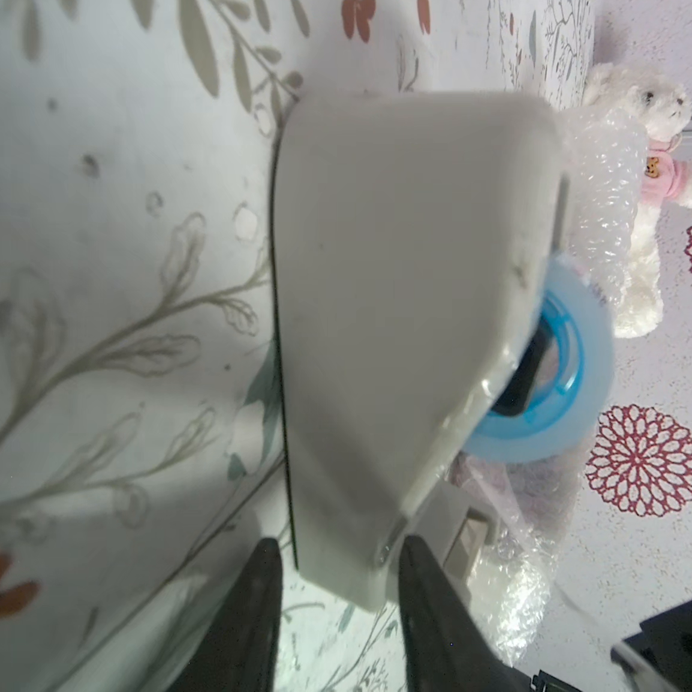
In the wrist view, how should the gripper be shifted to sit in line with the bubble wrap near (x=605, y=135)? right by 14.4 cm, up by 7.7 cm
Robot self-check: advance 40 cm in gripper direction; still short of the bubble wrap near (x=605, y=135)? no
